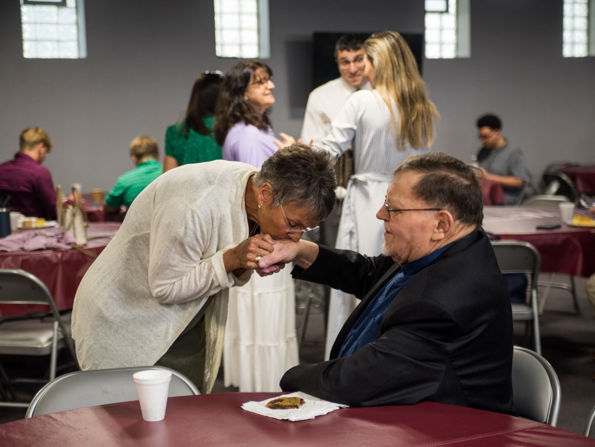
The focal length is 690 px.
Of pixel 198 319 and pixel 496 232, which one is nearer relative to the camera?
pixel 198 319

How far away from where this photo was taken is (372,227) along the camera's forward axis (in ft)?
11.4

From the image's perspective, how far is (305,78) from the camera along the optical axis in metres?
8.84

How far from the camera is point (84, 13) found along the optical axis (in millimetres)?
8198

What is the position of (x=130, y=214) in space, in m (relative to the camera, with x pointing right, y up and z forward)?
(-0.48, 0.03, 1.95)

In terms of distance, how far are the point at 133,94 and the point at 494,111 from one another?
16.4ft

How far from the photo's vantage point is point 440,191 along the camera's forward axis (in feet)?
5.61

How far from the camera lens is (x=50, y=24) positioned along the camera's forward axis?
8283 millimetres

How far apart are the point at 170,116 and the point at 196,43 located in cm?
95

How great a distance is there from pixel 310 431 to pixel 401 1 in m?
8.67

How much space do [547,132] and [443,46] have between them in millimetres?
2020

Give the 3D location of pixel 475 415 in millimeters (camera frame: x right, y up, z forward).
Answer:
(376, -405, 1464)

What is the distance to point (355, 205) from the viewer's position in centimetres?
351

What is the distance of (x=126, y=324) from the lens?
6.61ft

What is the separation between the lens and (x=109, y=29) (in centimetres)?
828

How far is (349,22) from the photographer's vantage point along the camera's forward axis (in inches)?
354

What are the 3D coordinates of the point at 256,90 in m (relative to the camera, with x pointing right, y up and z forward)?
(-0.20, 0.66, 3.42)

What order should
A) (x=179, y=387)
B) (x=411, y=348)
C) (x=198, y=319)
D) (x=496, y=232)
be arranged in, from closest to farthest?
(x=411, y=348) → (x=179, y=387) → (x=198, y=319) → (x=496, y=232)

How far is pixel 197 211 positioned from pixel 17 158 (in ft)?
12.9

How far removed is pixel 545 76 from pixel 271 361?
315 inches

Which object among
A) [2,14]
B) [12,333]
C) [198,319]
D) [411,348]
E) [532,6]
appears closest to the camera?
[411,348]

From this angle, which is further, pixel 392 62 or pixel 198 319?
pixel 392 62

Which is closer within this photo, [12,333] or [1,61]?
[12,333]
